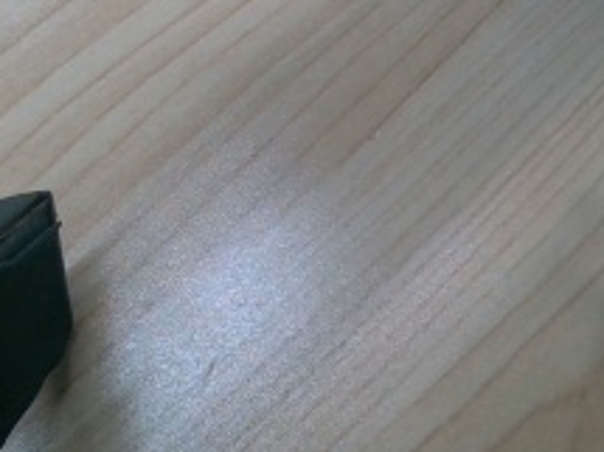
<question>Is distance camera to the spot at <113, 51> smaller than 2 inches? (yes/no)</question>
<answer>No</answer>
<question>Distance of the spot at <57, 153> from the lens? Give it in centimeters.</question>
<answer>11.0</answer>
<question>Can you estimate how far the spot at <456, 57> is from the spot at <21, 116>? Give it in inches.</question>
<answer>3.3</answer>
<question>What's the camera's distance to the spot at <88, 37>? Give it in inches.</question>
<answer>4.7</answer>
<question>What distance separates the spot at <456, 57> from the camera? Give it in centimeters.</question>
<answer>12.0</answer>
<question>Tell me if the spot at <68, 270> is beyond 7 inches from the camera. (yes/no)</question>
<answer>No</answer>
